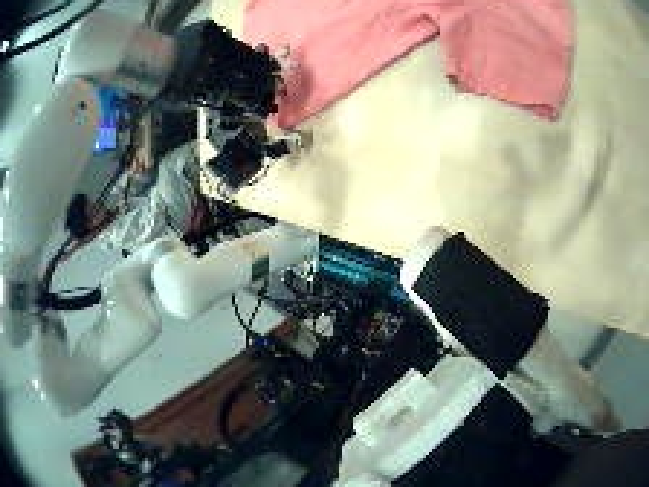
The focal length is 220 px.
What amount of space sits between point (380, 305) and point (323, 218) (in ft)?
0.724

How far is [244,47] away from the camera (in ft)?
0.687

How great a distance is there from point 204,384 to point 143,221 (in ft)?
3.710

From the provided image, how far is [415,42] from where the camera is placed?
0.202 meters

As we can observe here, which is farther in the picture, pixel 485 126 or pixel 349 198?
pixel 349 198

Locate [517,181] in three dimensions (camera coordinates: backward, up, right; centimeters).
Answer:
(-19.9, 7.5, 23.4)

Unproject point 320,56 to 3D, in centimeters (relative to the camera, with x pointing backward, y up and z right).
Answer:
(-29.9, 32.1, -1.3)

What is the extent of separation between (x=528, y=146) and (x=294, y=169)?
0.389 m

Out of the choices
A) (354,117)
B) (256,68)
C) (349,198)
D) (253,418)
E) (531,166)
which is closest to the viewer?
(531,166)

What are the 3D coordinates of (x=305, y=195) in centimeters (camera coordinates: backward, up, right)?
(-42.1, 9.3, -3.8)

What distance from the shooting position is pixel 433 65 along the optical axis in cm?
21.1

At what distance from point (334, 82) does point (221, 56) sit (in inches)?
7.34

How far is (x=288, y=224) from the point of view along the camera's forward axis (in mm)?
490

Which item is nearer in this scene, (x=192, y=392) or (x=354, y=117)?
(x=354, y=117)

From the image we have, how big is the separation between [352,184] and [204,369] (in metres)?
1.666

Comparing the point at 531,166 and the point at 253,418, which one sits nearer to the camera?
the point at 531,166

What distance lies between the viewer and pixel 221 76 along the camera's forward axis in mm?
205

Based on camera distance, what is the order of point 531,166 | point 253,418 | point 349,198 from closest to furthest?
point 531,166, point 349,198, point 253,418

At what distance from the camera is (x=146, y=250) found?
0.332m

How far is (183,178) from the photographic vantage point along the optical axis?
3.972 feet

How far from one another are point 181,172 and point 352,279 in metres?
1.283

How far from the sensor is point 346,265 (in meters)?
0.477

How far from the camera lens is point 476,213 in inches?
9.62
